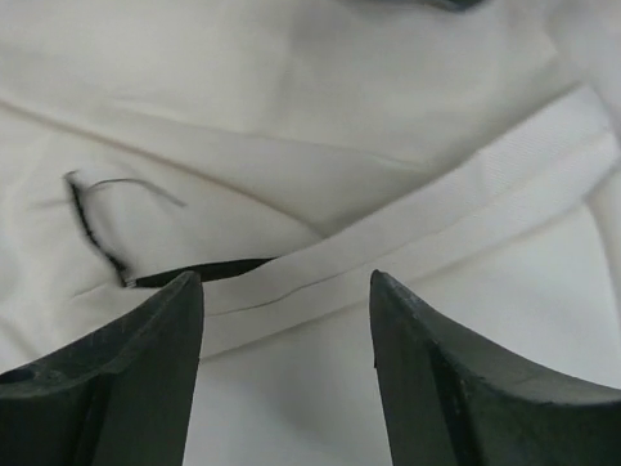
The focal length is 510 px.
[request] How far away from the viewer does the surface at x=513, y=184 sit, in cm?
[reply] The surface at x=513, y=184 sits about 19.5 cm away.
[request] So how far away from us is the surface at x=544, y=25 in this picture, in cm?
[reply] The surface at x=544, y=25 sits about 19.5 cm away.
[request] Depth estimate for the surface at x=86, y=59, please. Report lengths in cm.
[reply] 21.6 cm, roughly.
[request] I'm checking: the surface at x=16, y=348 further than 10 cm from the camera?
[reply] yep
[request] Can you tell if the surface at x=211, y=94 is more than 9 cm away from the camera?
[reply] yep
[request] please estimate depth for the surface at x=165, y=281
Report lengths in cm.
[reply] It's 20.6 cm away.
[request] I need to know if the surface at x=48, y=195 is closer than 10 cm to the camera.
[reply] nope
